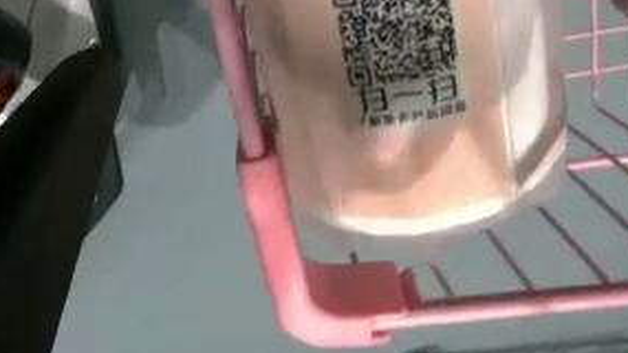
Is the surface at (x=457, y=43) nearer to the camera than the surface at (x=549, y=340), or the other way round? the surface at (x=457, y=43)
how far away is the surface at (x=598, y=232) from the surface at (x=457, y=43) 107.1cm
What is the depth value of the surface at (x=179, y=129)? 98.1cm
